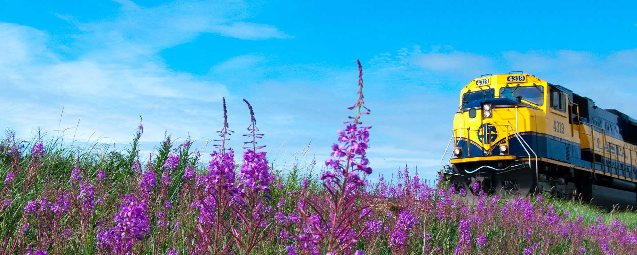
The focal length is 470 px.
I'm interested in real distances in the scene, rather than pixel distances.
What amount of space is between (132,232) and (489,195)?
10.3 m

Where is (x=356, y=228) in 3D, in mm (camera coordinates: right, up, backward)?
(423, -1135, -5211)

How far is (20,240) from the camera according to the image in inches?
112

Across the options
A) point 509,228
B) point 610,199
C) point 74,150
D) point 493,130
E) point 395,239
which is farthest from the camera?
point 610,199

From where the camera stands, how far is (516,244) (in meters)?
5.74

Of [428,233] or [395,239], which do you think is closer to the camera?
[395,239]

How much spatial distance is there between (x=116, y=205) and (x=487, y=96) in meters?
11.2

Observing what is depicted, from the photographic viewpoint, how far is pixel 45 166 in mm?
7232

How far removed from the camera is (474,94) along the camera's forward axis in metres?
13.8

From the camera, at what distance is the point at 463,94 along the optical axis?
46.4 ft

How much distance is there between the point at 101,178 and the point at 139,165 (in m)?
0.97

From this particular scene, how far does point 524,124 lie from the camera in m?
12.2

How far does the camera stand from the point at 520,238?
21.8ft

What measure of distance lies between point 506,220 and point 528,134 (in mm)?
6069

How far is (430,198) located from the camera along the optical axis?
268 inches

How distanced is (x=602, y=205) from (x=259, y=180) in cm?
1581

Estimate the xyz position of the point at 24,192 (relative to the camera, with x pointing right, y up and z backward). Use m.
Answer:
(-3.01, -0.66, -4.76)

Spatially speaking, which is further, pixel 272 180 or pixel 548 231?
pixel 548 231

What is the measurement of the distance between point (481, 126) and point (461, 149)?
0.87 meters

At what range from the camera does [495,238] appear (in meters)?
5.93

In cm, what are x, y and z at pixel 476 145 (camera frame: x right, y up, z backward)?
(442, -51, -1299)

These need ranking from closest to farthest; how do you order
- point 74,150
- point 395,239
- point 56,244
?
1. point 56,244
2. point 395,239
3. point 74,150

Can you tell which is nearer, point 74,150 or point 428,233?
point 428,233
